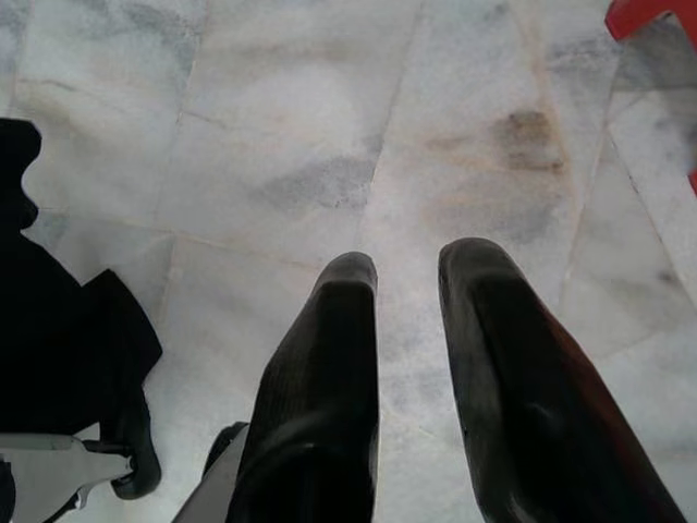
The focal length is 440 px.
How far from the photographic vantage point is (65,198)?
2.281ft

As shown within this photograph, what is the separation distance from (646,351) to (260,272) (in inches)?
24.43

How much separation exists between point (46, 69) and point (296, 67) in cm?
39.8

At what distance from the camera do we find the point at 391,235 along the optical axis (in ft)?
2.251

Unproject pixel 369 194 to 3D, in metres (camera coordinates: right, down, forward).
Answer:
(0.033, -0.094, 0.685)

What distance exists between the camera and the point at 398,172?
68.4 cm

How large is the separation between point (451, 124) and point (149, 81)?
47.5cm

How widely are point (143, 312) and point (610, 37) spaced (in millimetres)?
835

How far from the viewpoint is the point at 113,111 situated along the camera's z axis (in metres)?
0.689

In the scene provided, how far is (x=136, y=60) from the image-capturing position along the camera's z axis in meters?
0.685

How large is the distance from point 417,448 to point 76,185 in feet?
2.214

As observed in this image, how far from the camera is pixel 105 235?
694mm

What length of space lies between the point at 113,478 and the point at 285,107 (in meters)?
0.585

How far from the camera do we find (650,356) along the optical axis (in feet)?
2.260

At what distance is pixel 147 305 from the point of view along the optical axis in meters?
0.690

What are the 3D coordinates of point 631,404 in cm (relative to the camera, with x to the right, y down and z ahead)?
(44.5, 23.6, 68.7)

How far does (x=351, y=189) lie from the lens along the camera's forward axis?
68.4 centimetres

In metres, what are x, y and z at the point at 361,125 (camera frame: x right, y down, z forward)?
(0.019, -0.199, 0.679)
